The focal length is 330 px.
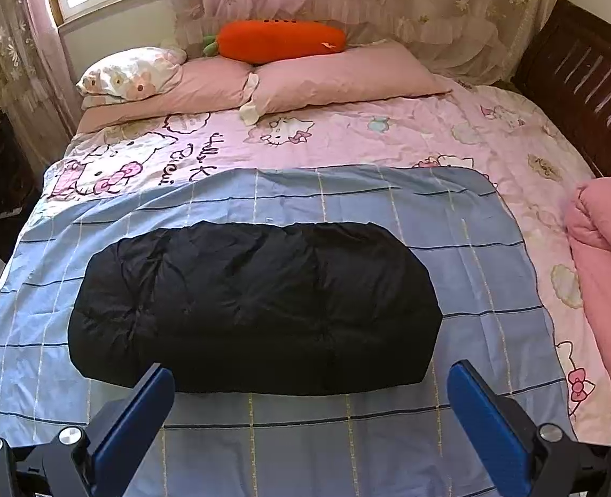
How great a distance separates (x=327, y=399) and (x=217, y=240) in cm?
30.2

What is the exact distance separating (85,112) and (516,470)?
1413 millimetres

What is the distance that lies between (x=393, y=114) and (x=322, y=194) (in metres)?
0.44

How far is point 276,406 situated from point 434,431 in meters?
0.26

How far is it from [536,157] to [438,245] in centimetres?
58.1

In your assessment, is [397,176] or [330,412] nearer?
[330,412]

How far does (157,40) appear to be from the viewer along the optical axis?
1093 mm

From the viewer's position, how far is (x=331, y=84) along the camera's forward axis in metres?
0.95

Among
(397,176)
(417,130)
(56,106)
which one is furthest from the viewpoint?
(56,106)

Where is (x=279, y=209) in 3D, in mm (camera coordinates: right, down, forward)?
(-57, -85, 721)

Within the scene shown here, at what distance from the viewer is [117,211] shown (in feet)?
2.34

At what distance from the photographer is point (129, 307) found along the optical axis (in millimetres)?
449

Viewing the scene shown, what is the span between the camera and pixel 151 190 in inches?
29.32

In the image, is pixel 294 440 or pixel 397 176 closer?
pixel 294 440

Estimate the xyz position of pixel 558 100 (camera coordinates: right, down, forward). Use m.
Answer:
(1.072, -0.662, 0.994)

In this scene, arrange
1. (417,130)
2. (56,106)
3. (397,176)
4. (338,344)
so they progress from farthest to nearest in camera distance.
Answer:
(56,106), (417,130), (397,176), (338,344)

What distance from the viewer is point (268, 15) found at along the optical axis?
1.06 meters

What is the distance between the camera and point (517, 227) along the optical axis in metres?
0.66

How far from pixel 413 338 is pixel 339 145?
0.59 meters

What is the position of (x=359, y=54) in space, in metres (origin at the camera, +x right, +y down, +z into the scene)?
(0.193, -0.724, 1.058)

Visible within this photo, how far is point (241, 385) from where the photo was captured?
43.2 cm

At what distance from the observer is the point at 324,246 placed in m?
0.49

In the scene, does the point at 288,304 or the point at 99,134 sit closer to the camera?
the point at 288,304
